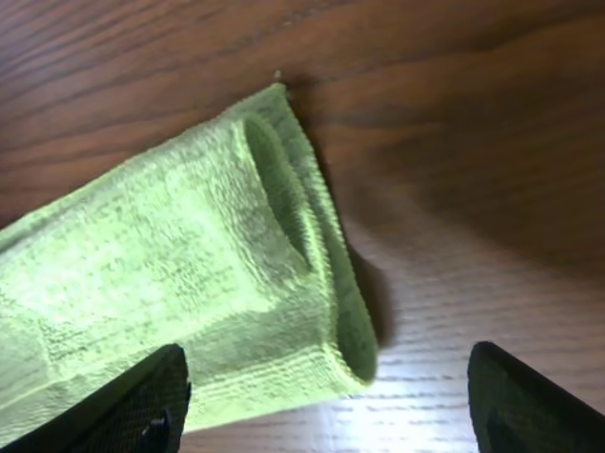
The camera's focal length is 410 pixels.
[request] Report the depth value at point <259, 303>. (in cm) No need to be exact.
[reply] 14 cm.
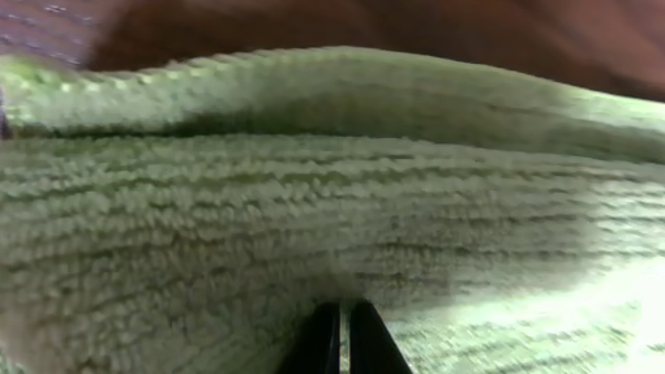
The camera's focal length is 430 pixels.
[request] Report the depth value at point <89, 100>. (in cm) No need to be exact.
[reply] 7 cm.
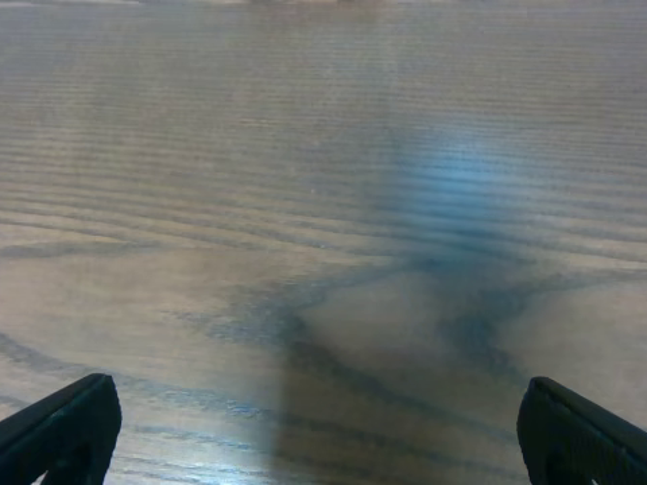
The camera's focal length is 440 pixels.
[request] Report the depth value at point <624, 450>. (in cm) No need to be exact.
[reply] 6 cm.
